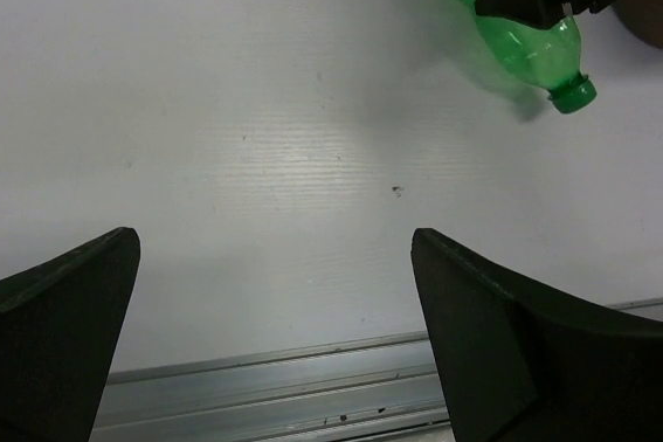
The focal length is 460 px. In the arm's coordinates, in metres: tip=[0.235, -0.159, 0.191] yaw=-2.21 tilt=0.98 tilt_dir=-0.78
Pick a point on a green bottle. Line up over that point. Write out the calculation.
Green bottle: at (541, 57)
Spot straight below the gripper: (231, 231)
Gap right in the picture ≈ 0.229 m
Gap up in the picture ≈ 0.129 m
Picture right, in the arm's axes = (cos(yaw), sin(yaw)) = (cos(-2.21), sin(-2.21)) = (-0.597, -0.803)
Picture up, in the arm's axes = (-sin(yaw), cos(yaw)) = (0.803, -0.597)
Move = gap right × picture right + gap up × picture up = 0.229 × (-0.597, -0.803) + 0.129 × (0.803, -0.597) = (-0.033, -0.261) m
Target = tip + move = (0.235, -0.159) + (-0.033, -0.261) = (0.202, -0.420) m
Length of the move = √((-0.033)² + (-0.261)²) = 0.263 m
Lined up before the move (within 0.02 m)? 0.263 ≥ 0.02, so no
